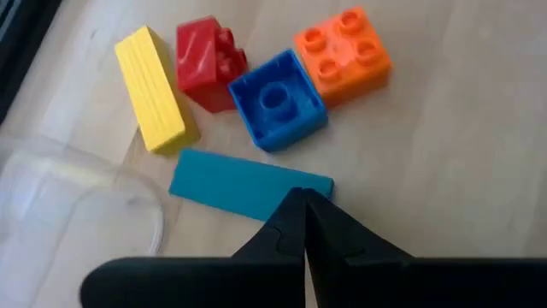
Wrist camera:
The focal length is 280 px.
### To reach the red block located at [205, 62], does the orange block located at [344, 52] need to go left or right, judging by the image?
Left.

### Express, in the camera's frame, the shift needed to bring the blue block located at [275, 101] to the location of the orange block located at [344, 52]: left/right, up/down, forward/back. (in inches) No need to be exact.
Right by 1 inch, then up by 1 inch, then back by 0 inches.

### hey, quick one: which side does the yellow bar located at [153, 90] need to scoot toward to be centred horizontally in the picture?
Right.

